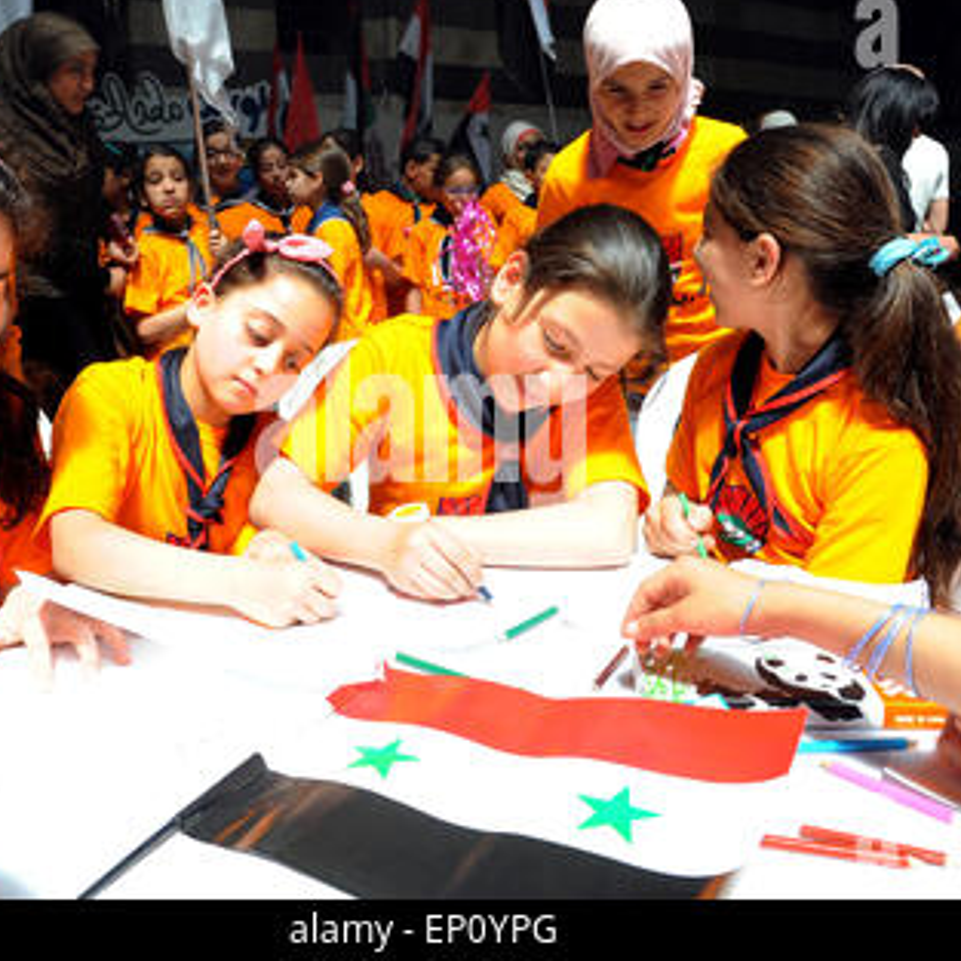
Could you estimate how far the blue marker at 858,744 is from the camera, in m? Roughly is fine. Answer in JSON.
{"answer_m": 1.15}

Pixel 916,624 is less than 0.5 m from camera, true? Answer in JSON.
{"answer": false}

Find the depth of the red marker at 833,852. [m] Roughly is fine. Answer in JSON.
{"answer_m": 0.99}

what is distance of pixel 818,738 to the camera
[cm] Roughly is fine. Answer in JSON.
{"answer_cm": 117}

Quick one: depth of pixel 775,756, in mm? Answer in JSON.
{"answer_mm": 1109}

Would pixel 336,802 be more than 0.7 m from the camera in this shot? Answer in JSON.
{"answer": true}

